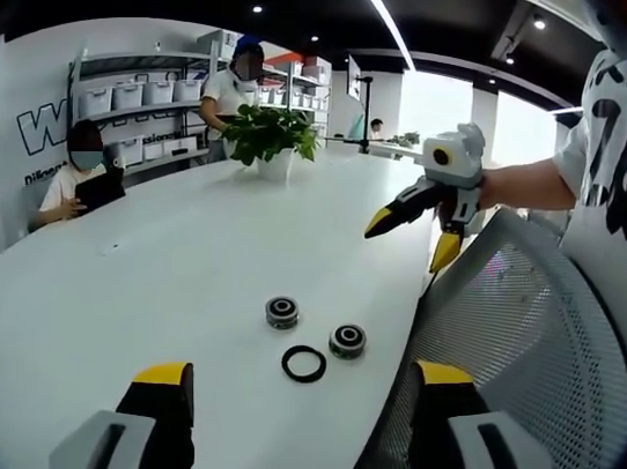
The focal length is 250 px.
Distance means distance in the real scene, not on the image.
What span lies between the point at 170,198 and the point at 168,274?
0.485 metres

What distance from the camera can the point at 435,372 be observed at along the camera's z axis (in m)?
0.086

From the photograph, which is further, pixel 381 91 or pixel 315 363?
pixel 381 91

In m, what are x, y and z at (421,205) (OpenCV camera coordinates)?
(0.146, -0.042, 0.307)

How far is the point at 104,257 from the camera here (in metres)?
0.389

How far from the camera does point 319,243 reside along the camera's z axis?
1.596ft

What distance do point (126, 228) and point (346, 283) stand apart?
0.583 metres

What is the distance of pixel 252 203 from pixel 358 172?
64.3 centimetres

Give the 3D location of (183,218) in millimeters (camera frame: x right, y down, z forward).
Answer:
(-340, -46, 577)

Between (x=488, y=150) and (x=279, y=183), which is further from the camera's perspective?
(x=488, y=150)

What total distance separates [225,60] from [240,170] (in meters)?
2.056

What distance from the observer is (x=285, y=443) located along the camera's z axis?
0.505ft

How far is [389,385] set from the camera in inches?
8.39

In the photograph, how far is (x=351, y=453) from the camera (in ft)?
0.479

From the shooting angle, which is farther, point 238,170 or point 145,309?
point 238,170

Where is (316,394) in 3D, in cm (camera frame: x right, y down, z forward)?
(0.3, 15.7, 20.3)

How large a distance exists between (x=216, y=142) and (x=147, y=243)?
1300 millimetres

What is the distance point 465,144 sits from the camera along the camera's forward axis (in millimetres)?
243

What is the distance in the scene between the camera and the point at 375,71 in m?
4.627

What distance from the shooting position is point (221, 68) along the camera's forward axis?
2.319 metres

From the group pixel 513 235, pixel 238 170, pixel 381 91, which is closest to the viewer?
pixel 513 235

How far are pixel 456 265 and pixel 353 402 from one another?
9.59 inches

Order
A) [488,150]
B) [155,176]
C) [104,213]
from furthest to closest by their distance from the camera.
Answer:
[488,150]
[155,176]
[104,213]
